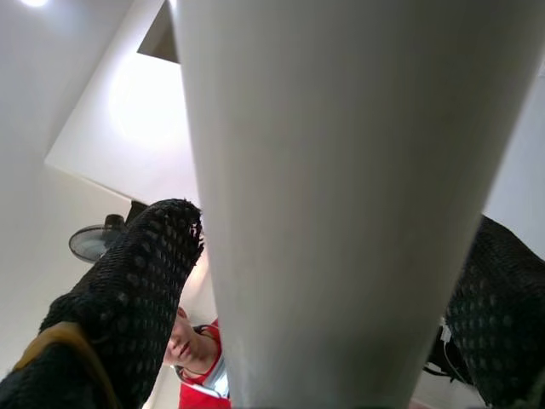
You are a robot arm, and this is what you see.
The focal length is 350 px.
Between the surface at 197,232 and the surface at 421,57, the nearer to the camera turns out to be the surface at 421,57.
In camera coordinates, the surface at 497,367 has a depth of sixty-three millimetres.
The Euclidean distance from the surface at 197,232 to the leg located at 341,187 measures forty-five millimetres.
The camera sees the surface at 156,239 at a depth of seventy-two millimetres.
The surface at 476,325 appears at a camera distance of sixty-seven millimetres.
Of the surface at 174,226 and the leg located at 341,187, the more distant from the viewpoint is the surface at 174,226.
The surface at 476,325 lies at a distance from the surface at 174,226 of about sixty-six millimetres.
